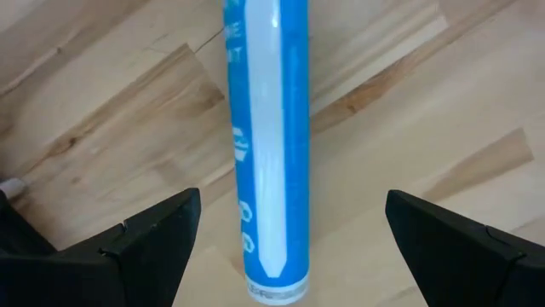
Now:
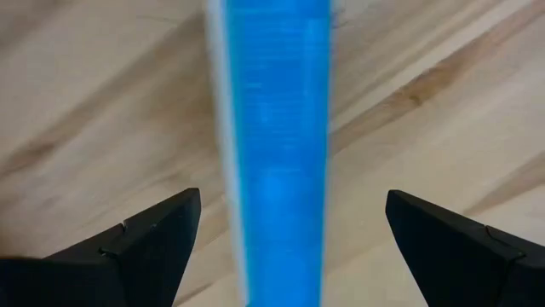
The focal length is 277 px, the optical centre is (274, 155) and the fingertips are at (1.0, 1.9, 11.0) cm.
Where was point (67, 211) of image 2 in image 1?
[85, 188]
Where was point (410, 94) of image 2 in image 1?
[346, 104]
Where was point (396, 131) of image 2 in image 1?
[337, 134]
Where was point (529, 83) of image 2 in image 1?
[447, 96]
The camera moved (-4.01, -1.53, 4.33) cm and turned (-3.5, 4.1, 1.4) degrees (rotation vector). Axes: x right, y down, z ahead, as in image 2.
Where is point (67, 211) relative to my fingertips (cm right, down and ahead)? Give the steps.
Same point in image 1: (85, 188)
Lens distortion: small
With the camera's turn undone = (85, 188) rotated by (3.5, -4.1, -1.4) degrees = (56, 177)
Parallax in y = 177 - 211 = -34 px
Pixels from centre = 177 - 155 = 22 px
Depth = (focal length * move down - pixels from centre * move ahead) / parallax = (277 * (-1.53) - 22 * 4.33) / (-34) = (-423.81 - 95.26) / (-34) = -519.07 / (-34) = 15.3 cm
Right of the camera ≈ -11.6 cm
Down from the camera ≈ 3.1 cm
From the fingertips = (right, down, depth) - fingertips = (-11.6, 3.1, 15.3) - (1.0, 1.9, 11.0) = (-12.6, 1.2, 4.3) cm
Between the fingers? no
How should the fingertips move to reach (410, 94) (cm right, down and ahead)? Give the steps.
Same point in image 1: (346, 104)
Lens distortion: small
With the camera's turn undone = (346, 104) rotated by (3.5, -4.1, -1.4) degrees = (325, 86)
Parallax in x = 325 - 410 = -85 px
Pixels from centre = 325 - 274 = 51 px
Depth = (focal length * move right - pixels from centre * move ahead) / parallax = (277 * (-4.01) - 51 * 4.33) / (-85) = (-1110.77 - 220.83) / (-85) = -1331.6 / (-85) = 15.7 cm
Right of the camera = (x - centre x) * depth / focal length = (410 - 274) * 15.7 / 277 = 7.7 cm
Down from the camera = (y - centre y) * depth / focal length = (94 - 155) * 15.7 / 277 = -3.5 cm
From the fingertips = (right, down, depth) - fingertips = (7.7, -3.5, 15.7) - (1.0, 1.9, 11.0) = (6.7, -5.4, 4.7) cm
Between the fingers? no
